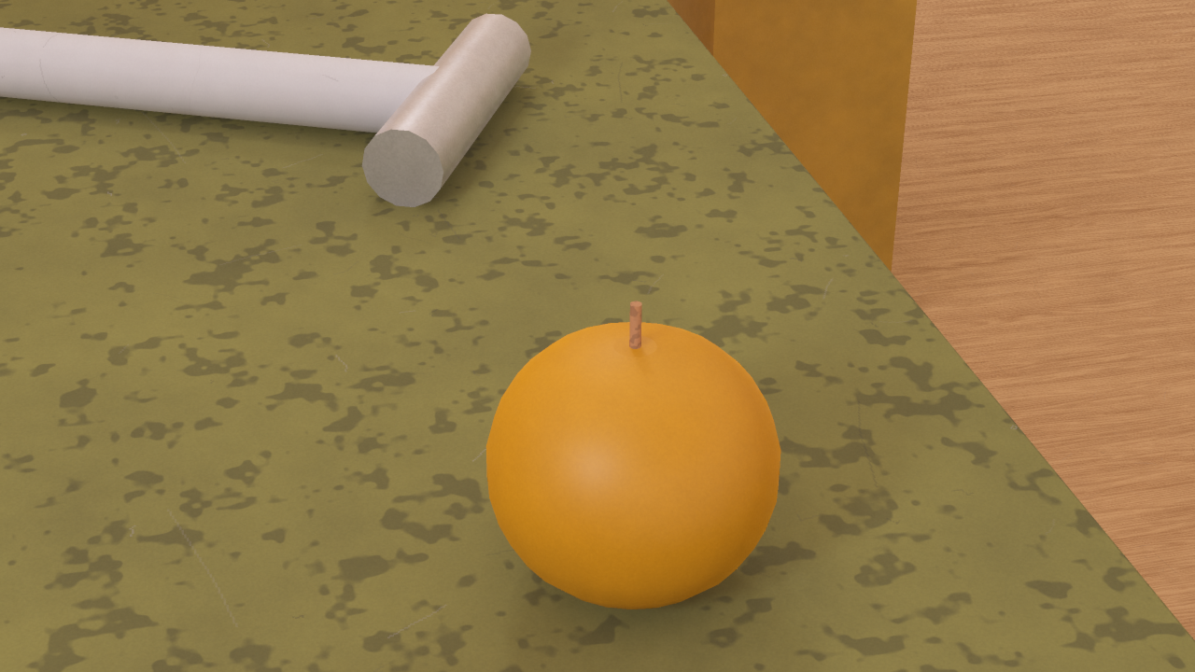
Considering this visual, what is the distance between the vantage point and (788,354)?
504mm

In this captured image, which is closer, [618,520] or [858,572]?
[618,520]

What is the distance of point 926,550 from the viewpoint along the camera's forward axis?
0.42m

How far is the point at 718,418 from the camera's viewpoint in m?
0.38

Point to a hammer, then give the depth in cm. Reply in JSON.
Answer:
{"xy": [291, 91], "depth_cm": 62.3}

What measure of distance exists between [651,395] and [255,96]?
29.7 centimetres

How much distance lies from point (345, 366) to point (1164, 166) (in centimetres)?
207.5

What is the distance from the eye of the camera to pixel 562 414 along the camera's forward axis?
0.38 metres

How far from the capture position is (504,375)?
1.618 ft

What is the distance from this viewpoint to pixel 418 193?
58.1 centimetres

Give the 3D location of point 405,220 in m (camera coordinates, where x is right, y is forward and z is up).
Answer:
(-0.060, 0.576, 0.036)

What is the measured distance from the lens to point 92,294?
1.746ft

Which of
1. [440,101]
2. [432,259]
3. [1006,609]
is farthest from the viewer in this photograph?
[440,101]

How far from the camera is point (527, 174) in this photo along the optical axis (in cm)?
60.7

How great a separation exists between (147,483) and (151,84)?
227mm

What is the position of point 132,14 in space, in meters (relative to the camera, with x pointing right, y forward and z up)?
(-0.188, 0.741, 0.130)

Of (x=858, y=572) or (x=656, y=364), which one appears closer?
(x=656, y=364)

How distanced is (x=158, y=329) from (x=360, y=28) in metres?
0.25
